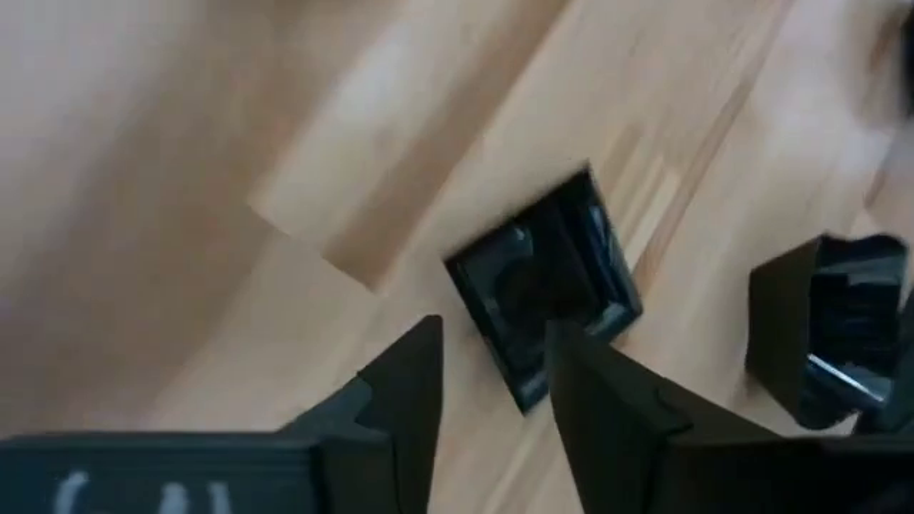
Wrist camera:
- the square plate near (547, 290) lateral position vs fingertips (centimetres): right: 2.0
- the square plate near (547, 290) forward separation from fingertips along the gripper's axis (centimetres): 5.2
